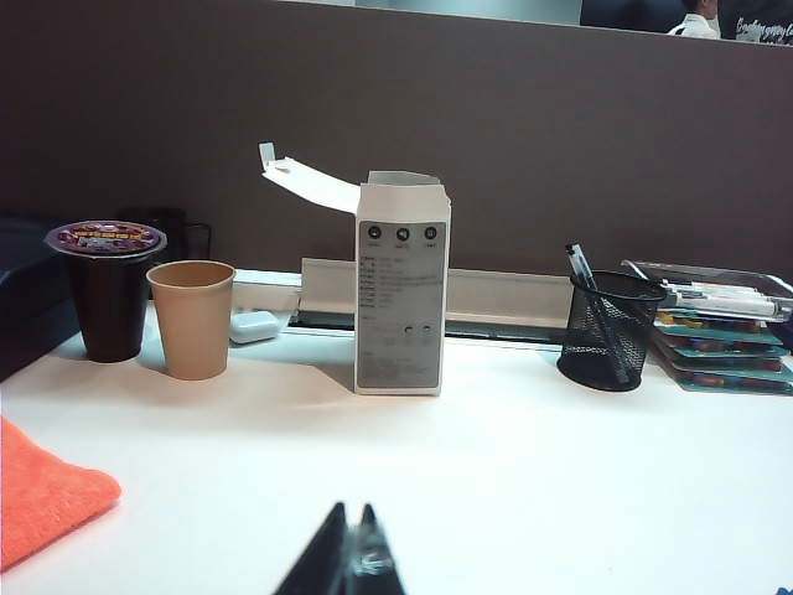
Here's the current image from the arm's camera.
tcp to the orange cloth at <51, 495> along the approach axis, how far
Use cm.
17.2 cm

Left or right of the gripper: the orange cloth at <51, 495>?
Left

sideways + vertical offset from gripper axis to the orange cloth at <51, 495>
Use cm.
Left by 20.6 cm / down by 18.7 cm

